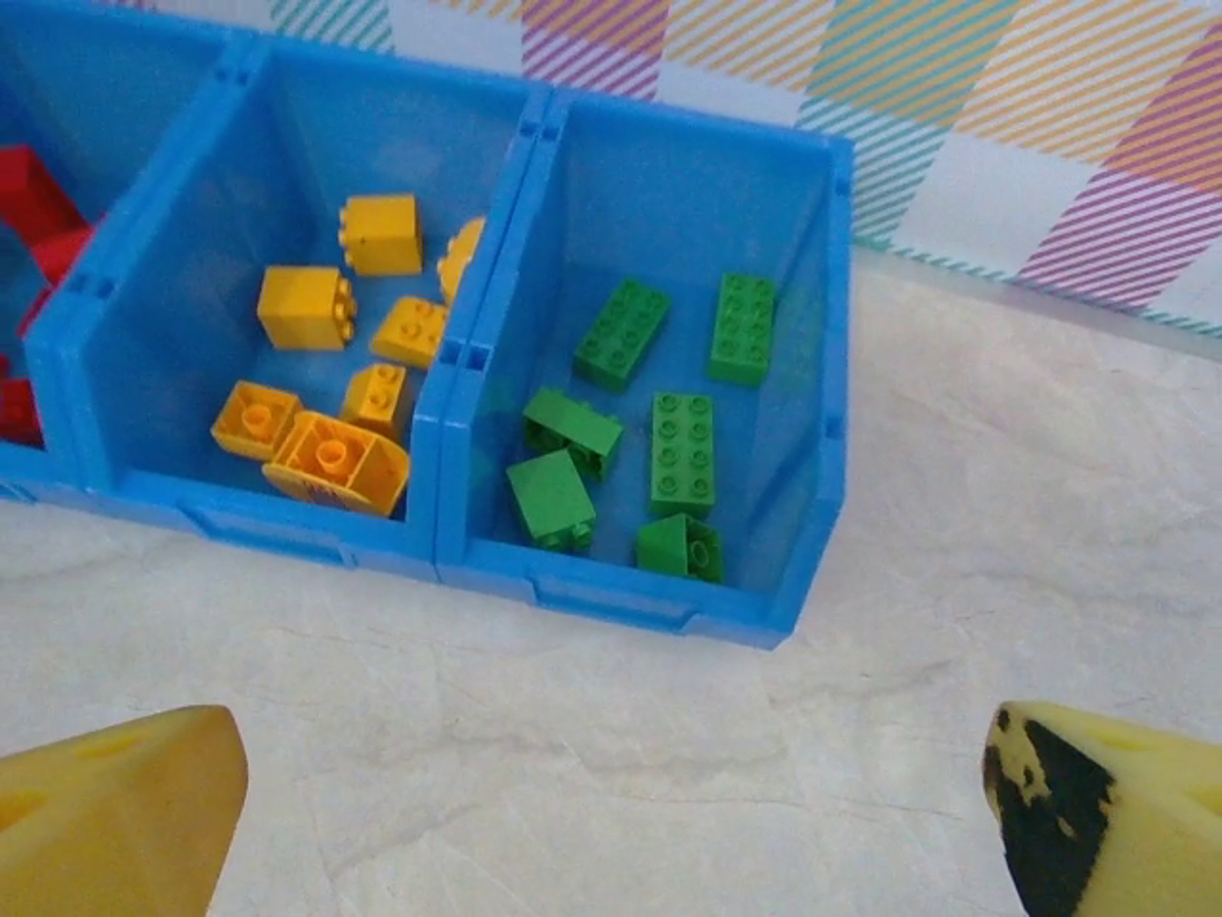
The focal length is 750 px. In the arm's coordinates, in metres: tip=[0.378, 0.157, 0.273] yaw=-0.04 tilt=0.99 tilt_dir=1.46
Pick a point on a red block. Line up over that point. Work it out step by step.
Red block: pixel (35, 205)
Going straight down, the gripper lands at: (551, 853)
Offset right in the image ~ -0.278 m
Offset up in the image ~ 0.296 m
Image right, in the arm's axes = (cos(yaw), sin(yaw)) = (cos(-0.04), sin(-0.04)) = (0.999, -0.040)
Image up, in the arm's axes = (-sin(yaw), cos(yaw)) = (0.040, 0.999)
Move = offset right * image right + offset up * image up = -0.278 * (0.999, -0.040) + 0.296 * (0.040, 0.999) = (-0.266, 0.307) m
Goal = tip + move = (0.378, 0.157) + (-0.266, 0.307) = (0.112, 0.464) m
Distance to move = sqrt((-0.266)**2 + 0.307**2) = 0.406 m
Lined up before the move (within 0.02 m)? 0.406 >= 0.02, so no
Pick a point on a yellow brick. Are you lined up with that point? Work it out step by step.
Yellow brick: pixel (379, 224)
Going straight down, the gripper lands at: (551, 853)
Offset right in the image ~ -0.108 m
Offset up in the image ~ 0.314 m
Image right, in the arm's axes = (cos(yaw), sin(yaw)) = (cos(-0.04), sin(-0.04)) = (0.999, -0.040)
Image up, in the arm's axes = (-sin(yaw), cos(yaw)) = (0.040, 0.999)
Move = offset right * image right + offset up * image up = -0.108 * (0.999, -0.040) + 0.314 * (0.040, 0.999) = (-0.095, 0.318) m
Goal = tip + move = (0.378, 0.157) + (-0.095, 0.318) = (0.283, 0.475) m
Distance to move = sqrt((-0.095)**2 + 0.318**2) = 0.332 m
Lined up (within 0.02 m)? 0.332 >= 0.02, so no
